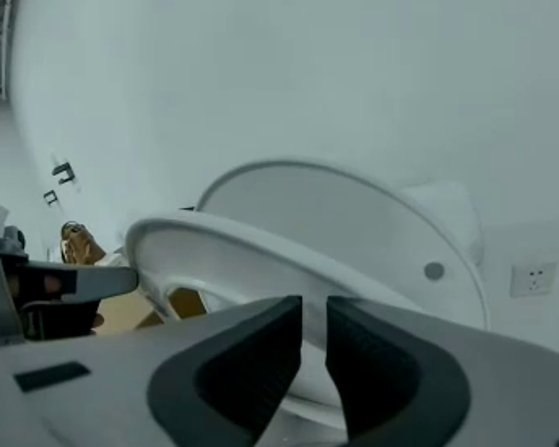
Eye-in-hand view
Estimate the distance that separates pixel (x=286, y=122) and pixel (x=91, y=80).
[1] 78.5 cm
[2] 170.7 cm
[1]
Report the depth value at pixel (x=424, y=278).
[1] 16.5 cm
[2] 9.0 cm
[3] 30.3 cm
[1]
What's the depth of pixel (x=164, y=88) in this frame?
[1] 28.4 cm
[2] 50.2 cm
[2]
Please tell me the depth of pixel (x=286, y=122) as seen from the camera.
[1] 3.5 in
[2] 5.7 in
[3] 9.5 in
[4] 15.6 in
[4]
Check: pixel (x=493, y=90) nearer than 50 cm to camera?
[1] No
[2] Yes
[2]
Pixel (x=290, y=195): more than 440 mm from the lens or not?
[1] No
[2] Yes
[1]
